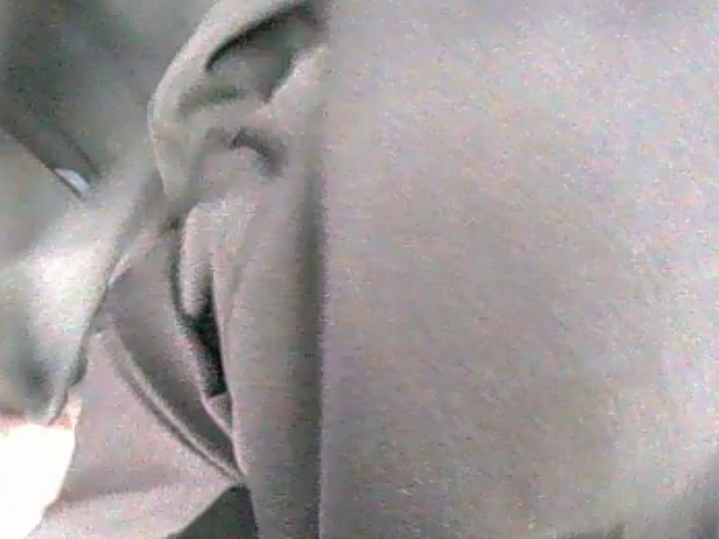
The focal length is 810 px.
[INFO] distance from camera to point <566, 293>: 8.7 centimeters
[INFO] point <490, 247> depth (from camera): 8.7 centimeters
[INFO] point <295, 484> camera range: 8.4 centimeters
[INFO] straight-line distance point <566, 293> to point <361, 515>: 3.2 centimeters
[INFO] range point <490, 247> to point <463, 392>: 1.6 centimeters
